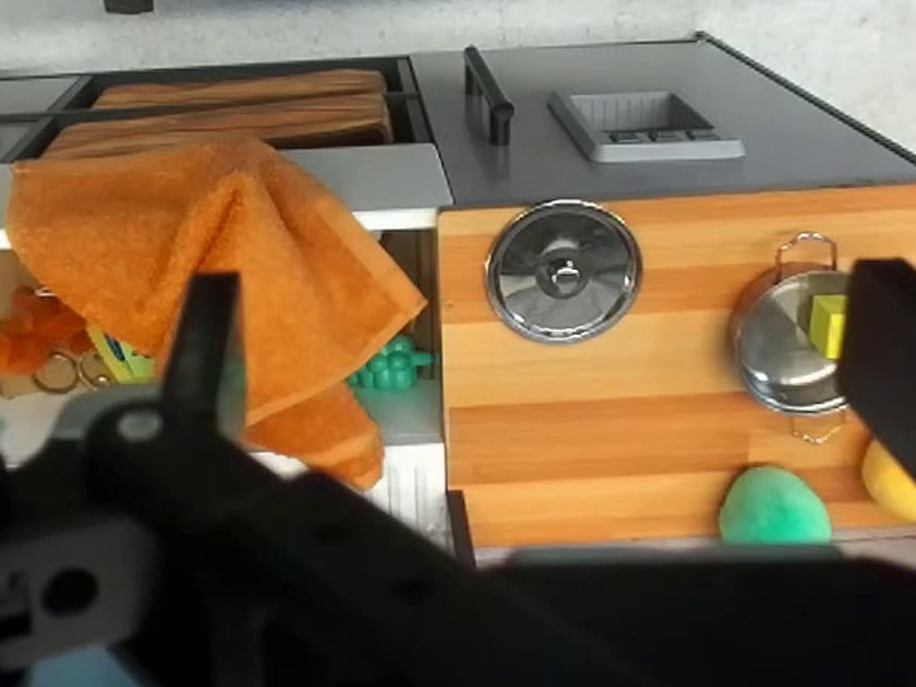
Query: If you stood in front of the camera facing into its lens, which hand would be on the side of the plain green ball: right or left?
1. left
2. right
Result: 1
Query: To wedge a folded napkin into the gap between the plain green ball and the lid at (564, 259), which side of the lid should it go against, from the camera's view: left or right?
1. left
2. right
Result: 2
